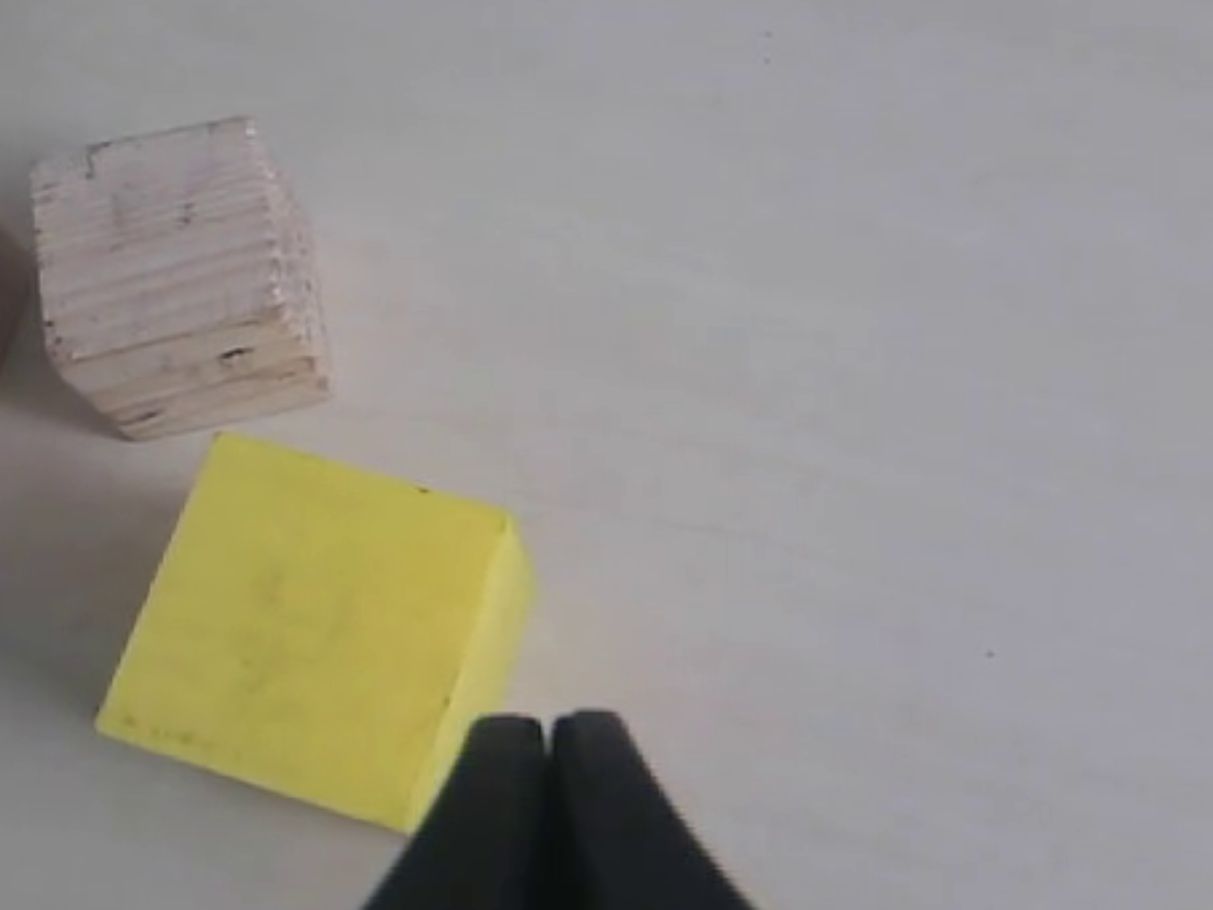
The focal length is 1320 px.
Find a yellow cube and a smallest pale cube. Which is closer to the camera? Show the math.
Yellow cube: pixel (330, 624), depth ≈ 23.7 cm
Smallest pale cube: pixel (175, 255), depth ≈ 27.6 cm
Depths: 23.7 < 27.6
Closer to the camera: yellow cube
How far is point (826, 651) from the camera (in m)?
0.287
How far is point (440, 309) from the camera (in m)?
0.321
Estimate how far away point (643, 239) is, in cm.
32.3
